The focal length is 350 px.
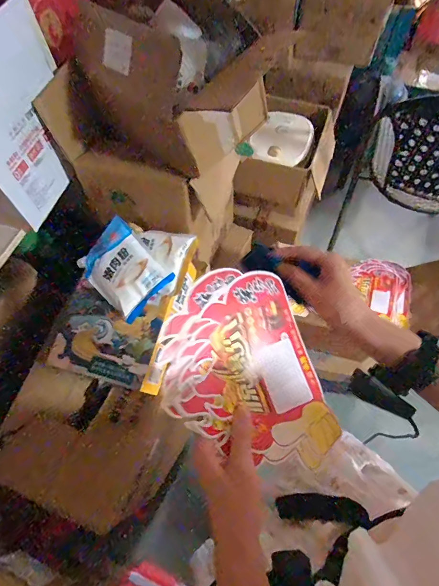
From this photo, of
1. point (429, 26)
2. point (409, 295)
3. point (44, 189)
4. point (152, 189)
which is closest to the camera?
point (44, 189)

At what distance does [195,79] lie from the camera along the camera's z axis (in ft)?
2.141

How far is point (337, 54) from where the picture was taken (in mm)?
1270

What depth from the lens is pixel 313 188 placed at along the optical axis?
4.043 ft

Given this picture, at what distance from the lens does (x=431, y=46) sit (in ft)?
5.689

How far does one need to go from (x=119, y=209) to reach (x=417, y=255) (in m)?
1.581

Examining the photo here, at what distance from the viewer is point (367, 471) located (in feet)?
1.679

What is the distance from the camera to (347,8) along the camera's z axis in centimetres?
115.8

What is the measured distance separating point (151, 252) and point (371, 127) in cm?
98.6

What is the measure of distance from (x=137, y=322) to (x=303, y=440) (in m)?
0.497

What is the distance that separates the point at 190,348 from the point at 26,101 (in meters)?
0.617

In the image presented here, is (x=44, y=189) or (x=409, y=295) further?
(x=409, y=295)

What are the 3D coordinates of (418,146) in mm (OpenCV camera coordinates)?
(559, -412, 981)

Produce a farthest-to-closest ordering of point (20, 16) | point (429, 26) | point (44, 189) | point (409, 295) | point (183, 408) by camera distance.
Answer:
1. point (429, 26)
2. point (409, 295)
3. point (44, 189)
4. point (20, 16)
5. point (183, 408)

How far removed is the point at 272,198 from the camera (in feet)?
4.333

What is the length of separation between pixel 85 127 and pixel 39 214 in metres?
0.208

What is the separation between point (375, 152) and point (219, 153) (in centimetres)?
61.8

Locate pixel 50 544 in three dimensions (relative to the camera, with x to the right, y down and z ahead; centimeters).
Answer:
(-34.2, 50.8, 70.6)

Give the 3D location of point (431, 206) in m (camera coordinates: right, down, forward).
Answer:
(0.728, -0.296, 1.199)

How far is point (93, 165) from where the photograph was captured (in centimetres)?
78.1

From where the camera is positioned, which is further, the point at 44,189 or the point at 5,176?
the point at 44,189

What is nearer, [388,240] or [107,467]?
[107,467]

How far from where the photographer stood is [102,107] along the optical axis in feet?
2.363
